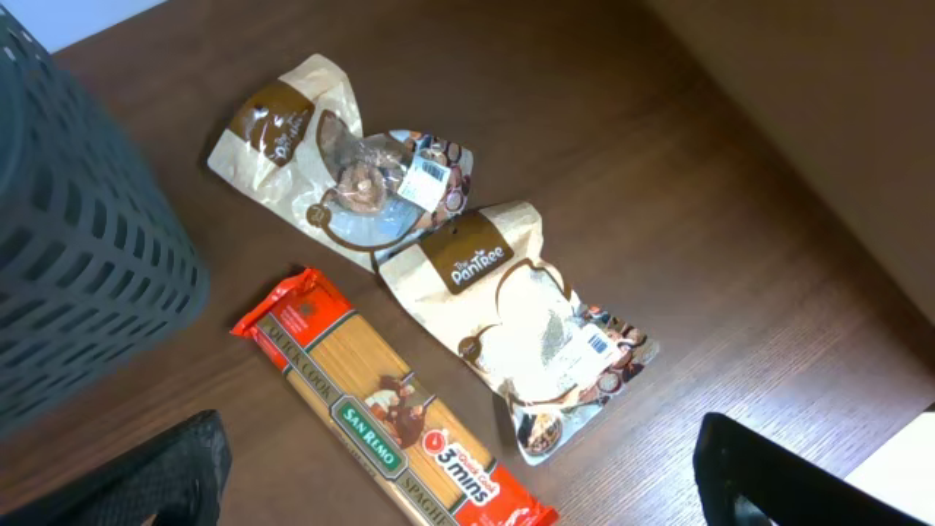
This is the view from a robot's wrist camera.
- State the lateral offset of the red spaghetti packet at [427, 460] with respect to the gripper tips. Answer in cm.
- left: 3.1 centimetres
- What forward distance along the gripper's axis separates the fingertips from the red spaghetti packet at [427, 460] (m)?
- roughly 0.216 metres
